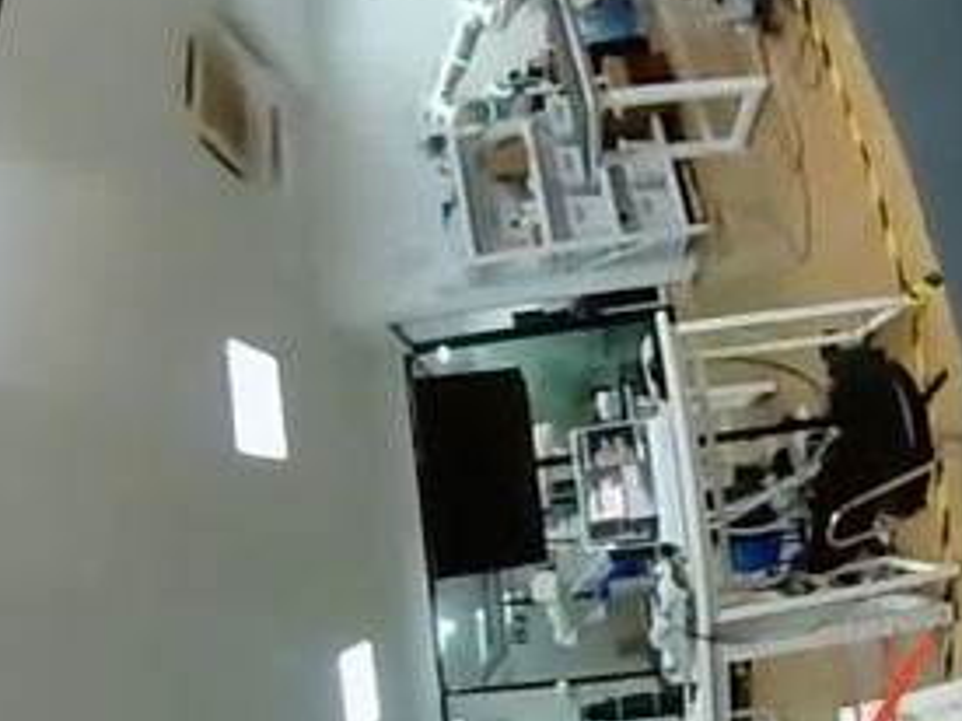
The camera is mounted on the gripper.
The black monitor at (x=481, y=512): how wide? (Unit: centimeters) Roughly 35.4 centimeters.
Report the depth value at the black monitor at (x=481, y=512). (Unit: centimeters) Roughly 222.7 centimeters.
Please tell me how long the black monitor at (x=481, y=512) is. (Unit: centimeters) Roughly 59.6 centimeters.
